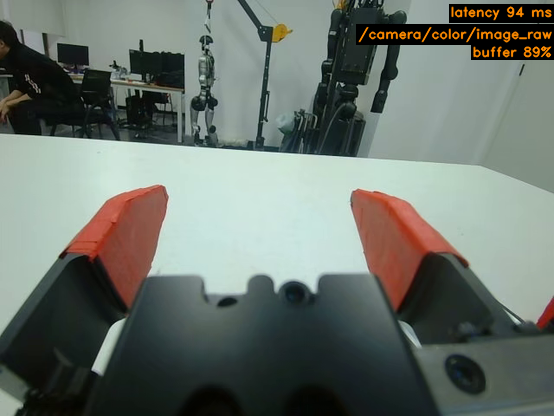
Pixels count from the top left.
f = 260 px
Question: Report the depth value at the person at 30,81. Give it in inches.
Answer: 73.5

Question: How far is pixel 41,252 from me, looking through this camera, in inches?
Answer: 9.2

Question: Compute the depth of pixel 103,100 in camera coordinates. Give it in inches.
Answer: 96.1

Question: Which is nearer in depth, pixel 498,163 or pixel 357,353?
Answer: pixel 357,353

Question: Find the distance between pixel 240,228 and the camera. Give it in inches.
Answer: 11.9

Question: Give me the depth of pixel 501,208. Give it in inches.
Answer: 16.9

